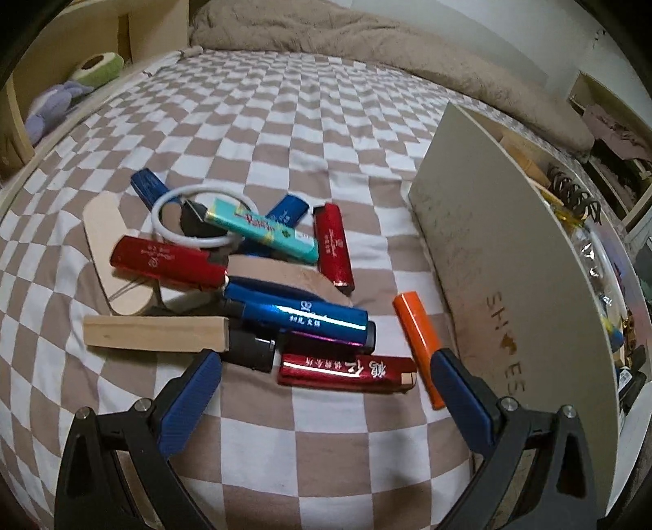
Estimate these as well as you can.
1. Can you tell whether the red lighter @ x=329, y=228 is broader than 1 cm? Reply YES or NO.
YES.
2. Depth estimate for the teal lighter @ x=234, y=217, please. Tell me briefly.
The teal lighter @ x=234, y=217 sits 14.7 cm from the camera.
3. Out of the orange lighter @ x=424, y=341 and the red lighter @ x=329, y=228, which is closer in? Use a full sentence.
Between the orange lighter @ x=424, y=341 and the red lighter @ x=329, y=228, the one that comes first in depth is the orange lighter.
